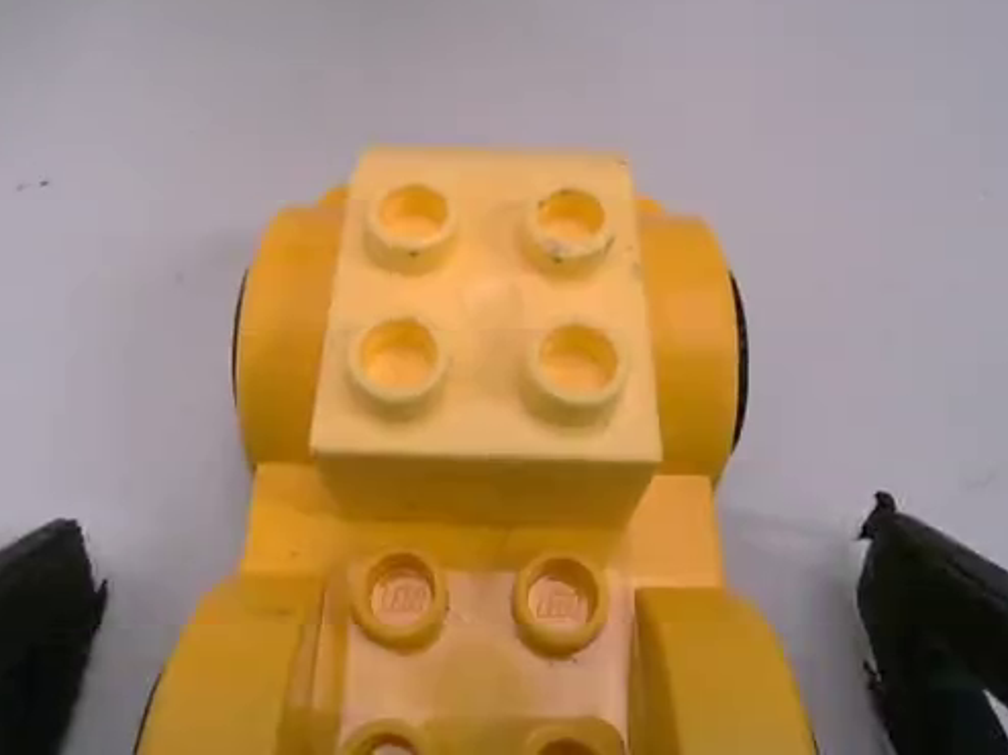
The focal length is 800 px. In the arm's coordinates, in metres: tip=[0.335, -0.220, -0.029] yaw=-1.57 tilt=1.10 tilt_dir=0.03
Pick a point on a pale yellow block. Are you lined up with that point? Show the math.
Pale yellow block: at (488, 368)
Spot straight below the gripper: (478, 562)
Error right in the picture ≈ 0.002 m
Error up in the picture ≈ 0.010 m
Picture right, in the arm's axes = (cos(yaw), sin(yaw)) = (cos(-1.57), sin(-1.57)) = (0.001, -1.000)
Picture up, in the arm's axes = (-sin(yaw), cos(yaw)) = (1.000, 0.001)
Move = error right × picture right + error up × picture up = 0.002 × (0.001, -1.000) + 0.010 × (1.000, 0.001) = (0.010, -0.002) m
Goal = tip + move = (0.335, -0.220) + (0.010, -0.002) = (0.345, -0.222) m
Distance to move = √(0.010² + (-0.002)²) = 0.010 m
Lined up (within 0.02 m)? 0.010 < 0.02, so yes
